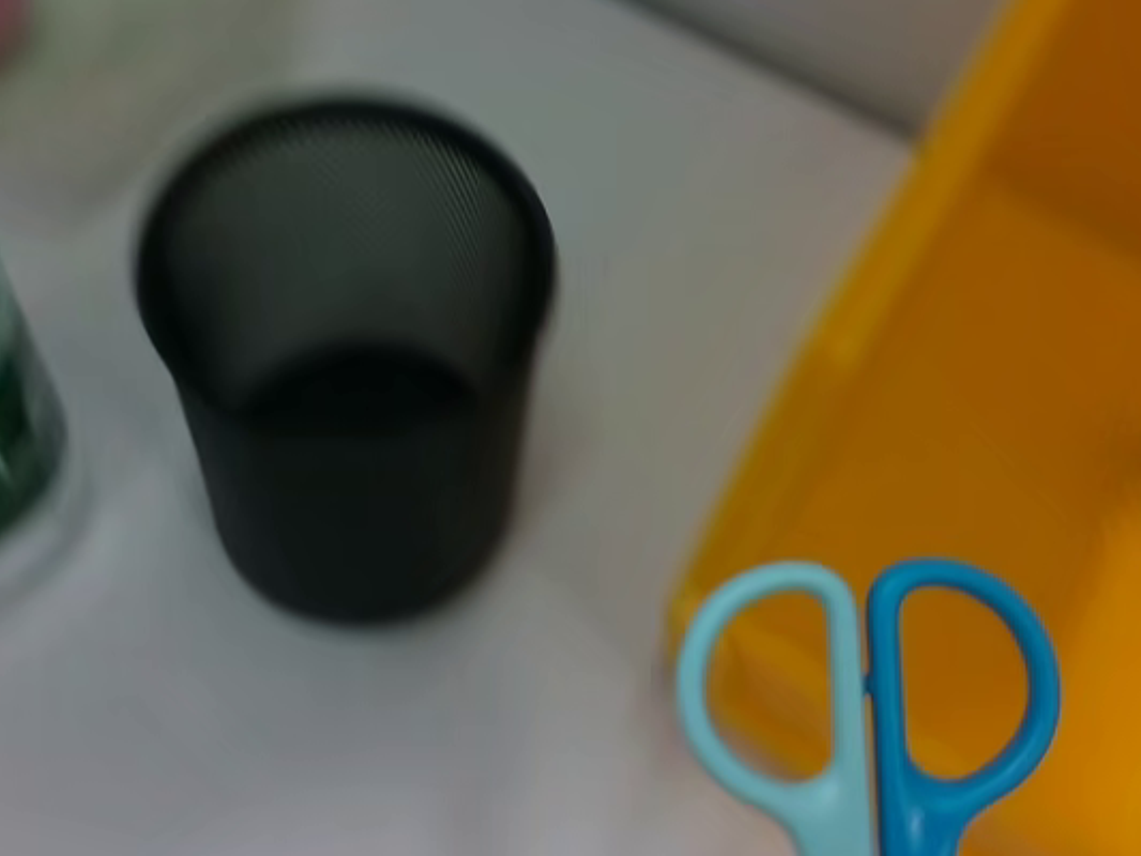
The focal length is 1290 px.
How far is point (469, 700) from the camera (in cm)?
32.4
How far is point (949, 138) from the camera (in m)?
0.300
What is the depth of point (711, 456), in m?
0.368
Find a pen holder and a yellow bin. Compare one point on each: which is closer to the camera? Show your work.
Pen holder: at (354, 337), depth ≈ 34.6 cm
Yellow bin: at (1020, 337), depth ≈ 40.4 cm
Comparison: 34.6 < 40.4
Closer: pen holder
